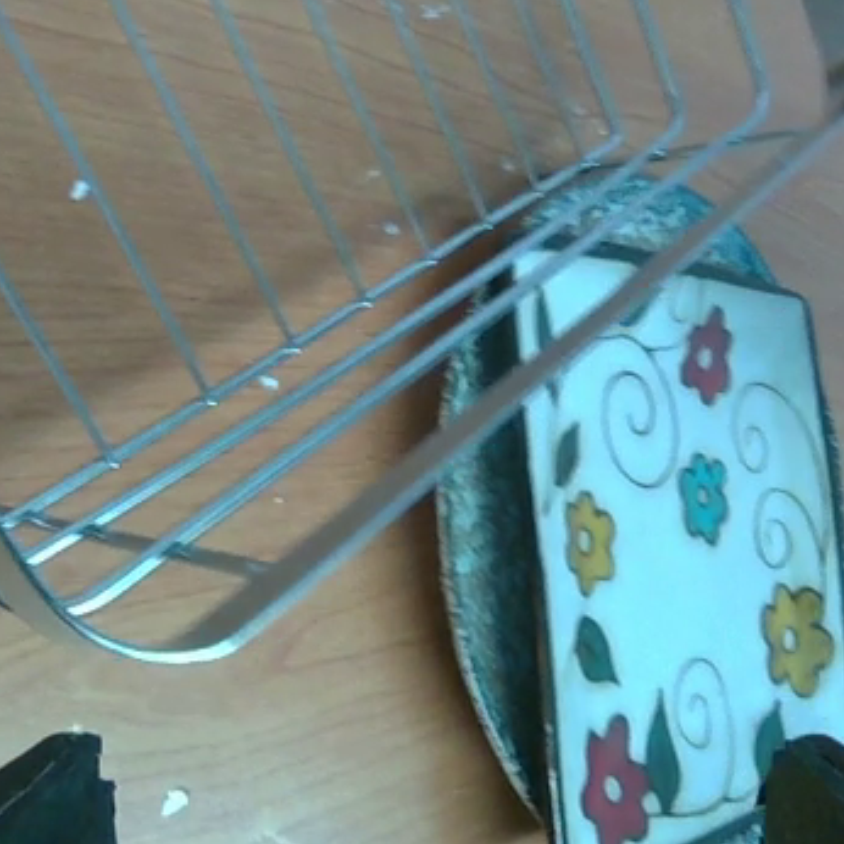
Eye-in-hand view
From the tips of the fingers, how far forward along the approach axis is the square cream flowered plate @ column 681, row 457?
approximately 0.265 m

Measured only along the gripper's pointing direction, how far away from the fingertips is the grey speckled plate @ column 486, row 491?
approximately 0.204 m

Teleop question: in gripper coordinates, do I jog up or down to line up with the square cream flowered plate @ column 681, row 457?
down

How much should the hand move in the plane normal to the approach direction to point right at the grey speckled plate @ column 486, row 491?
0.016 m right; 0.071 m down

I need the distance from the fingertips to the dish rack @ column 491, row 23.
approximately 0.326 m

